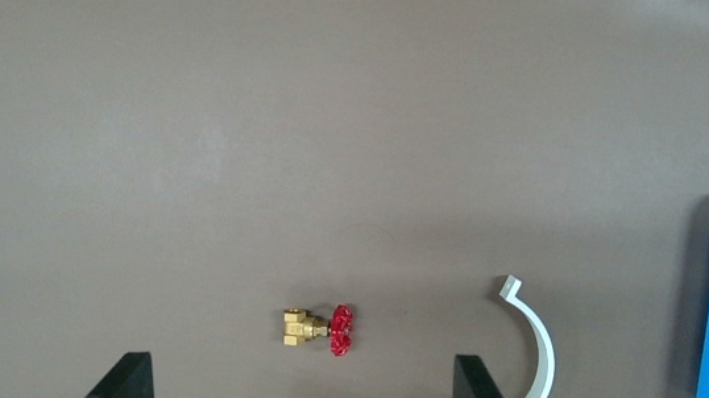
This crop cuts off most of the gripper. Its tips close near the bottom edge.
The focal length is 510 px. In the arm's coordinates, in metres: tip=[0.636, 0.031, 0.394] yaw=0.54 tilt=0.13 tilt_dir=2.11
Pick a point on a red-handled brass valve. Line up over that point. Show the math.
Red-handled brass valve: pixel (302, 326)
Spot straight below the gripper: (326, 262)
Gap right in the picture ≈ -0.026 m
Gap up in the picture ≈ -0.064 m
Picture right, in the arm's axes = (cos(yaw), sin(yaw)) = (cos(0.54), sin(0.54)) = (0.858, 0.514)
Picture up, in the arm's axes = (-sin(yaw), cos(yaw)) = (-0.514, 0.858)
Move = gap right × picture right + gap up × picture up = -0.026 × (0.858, 0.514) + (-0.064) × (-0.514, 0.858) = (0.011, -0.068) m
Goal = tip + move = (0.636, 0.031) + (0.011, -0.068) = (0.647, -0.037) m
Distance to move = √(0.011² + (-0.068)²) = 0.069 m
Lined up to begin with (within 0.02 m)? 0.069 ≥ 0.02, so no
